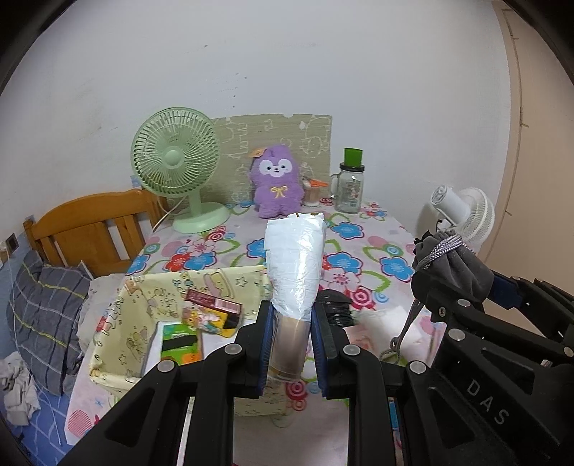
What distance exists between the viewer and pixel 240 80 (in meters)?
0.496

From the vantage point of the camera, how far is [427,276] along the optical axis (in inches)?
4.41

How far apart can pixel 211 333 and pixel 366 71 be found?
2.685 feet

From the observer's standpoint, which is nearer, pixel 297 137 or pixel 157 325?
pixel 157 325

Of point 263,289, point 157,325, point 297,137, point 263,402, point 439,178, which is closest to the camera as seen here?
point 263,402

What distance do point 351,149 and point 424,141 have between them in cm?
39.5

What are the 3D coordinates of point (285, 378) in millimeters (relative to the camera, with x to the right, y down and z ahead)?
(-2, 70, 106)

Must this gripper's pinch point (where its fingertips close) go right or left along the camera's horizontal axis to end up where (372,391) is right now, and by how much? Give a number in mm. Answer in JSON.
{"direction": "right", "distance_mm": 26}

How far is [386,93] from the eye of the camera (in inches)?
21.87

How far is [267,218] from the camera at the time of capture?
59.9 centimetres

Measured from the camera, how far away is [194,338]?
0.818 ft

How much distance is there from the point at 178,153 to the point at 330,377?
477 mm

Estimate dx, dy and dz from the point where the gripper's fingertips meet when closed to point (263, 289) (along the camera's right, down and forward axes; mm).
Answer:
(-28, 7, 106)

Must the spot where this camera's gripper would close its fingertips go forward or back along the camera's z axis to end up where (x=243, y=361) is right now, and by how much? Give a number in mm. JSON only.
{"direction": "back", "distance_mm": 55}

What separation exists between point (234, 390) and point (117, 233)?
89.9 cm

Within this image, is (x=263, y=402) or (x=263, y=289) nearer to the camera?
(x=263, y=402)

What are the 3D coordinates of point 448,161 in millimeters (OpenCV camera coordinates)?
(693, -388, 714)

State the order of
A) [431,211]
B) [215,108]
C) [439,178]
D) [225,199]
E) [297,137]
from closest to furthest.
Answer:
[215,108] → [297,137] → [225,199] → [439,178] → [431,211]

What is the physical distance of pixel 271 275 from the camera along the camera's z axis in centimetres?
12.5

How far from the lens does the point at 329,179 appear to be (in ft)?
2.348

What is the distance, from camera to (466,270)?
100 mm

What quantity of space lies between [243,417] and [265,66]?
785 millimetres

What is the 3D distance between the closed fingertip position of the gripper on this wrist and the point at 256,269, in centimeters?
14.2

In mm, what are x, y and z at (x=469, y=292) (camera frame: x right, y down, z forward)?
(102, 24, 92)

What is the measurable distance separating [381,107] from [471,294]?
2.434 feet

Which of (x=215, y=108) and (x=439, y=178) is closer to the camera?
(x=215, y=108)

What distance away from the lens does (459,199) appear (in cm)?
63.0
